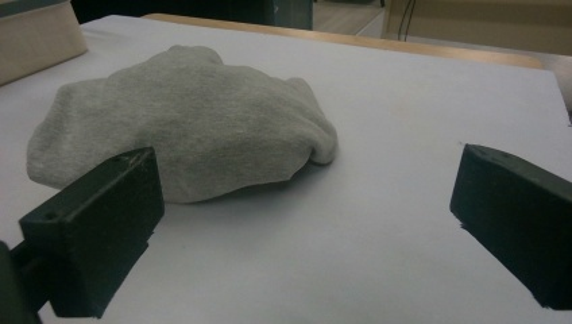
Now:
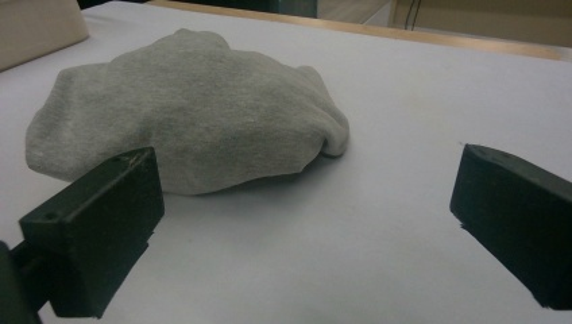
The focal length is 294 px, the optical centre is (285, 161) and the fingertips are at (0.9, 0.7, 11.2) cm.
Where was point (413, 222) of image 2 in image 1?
[399, 225]
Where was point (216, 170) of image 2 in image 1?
[208, 179]
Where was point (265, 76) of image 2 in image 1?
[254, 89]
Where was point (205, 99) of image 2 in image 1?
[196, 112]
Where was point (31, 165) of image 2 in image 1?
[32, 176]
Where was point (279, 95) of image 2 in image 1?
[268, 107]
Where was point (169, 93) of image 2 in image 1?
[162, 107]
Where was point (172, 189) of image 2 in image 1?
[166, 198]
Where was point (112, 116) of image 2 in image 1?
[109, 129]
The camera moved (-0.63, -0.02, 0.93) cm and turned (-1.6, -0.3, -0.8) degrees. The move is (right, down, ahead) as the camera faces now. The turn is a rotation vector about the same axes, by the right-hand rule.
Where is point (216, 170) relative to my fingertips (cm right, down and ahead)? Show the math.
Match in image 1: (208, 179)
Lens distortion: small
Corrected for the turn = (208, 179) rotated by (1.6, 0.3, 0.8) degrees = (210, 170)
Disparity in x = 210 - 216 = -6 px, too small to triangulate
Depth by eye ≈ 16.6 cm
Right of the camera = (x - centre x) × depth / focal length = (216 - 285) × 16.6 / 294 = -3.9 cm
Down from the camera = (y - centre y) × depth / focal length = (170 - 161) × 16.6 / 294 = 0.5 cm
From the fingertips = (right, down, depth) - fingertips = (-3.9, 0.5, 16.6) - (0.9, 0.7, 11.2) = (-4.8, -0.2, 5.4) cm
Between the fingers? no
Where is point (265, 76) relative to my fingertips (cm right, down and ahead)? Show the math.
Match in image 1: (254, 89)
Lens distortion: small, but there's too little parallax to triangulate reliably
Depth by eye ≈ 17.6 cm
Right of the camera = (x - centre x) × depth / focal length = (265 - 285) × 17.6 / 294 = -1.2 cm
Down from the camera = (y - centre y) × depth / focal length = (76 - 161) × 17.6 / 294 = -5.1 cm
From the fingertips = (right, down, depth) - fingertips = (-1.2, -5.1, 17.6) - (0.9, 0.7, 11.2) = (-2.1, -5.8, 6.4) cm
Between the fingers? no
